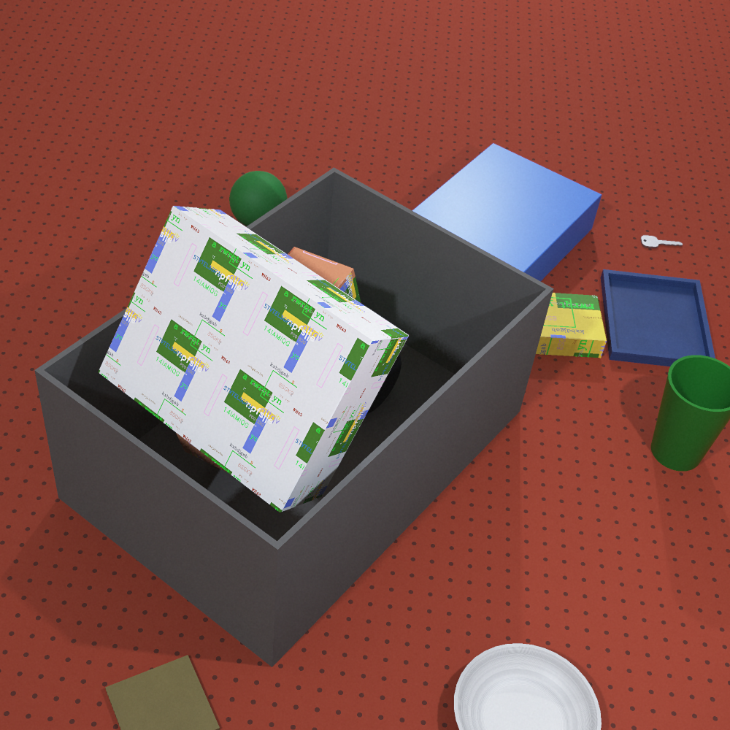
- I need the actual distance from the spot at x=209, y=587 to the tray near x=654, y=317, not the on-screen one.
- ~61.1cm
- Could you check if the spot at x=150, y=545 is closer to the camera than 200cm? Reply YES or NO.
- YES
- At what distance from the camera does the spot at x=646, y=478 appear?
- ~110.2cm
- Need the farther of the box near x=573, y=327 and the spot at x=193, y=604 from the camera.
- the box near x=573, y=327
- How far off is the tray near x=654, y=317 from whoever took this picture?
- ~126.0cm
- If I'm looking through this camera, how far away is the ball near x=255, y=196?
- ~126.5cm
- From where the camera sits, does the key near x=655, y=242 lie nearer than the spot at x=87, y=693? Reply YES or NO.
- NO
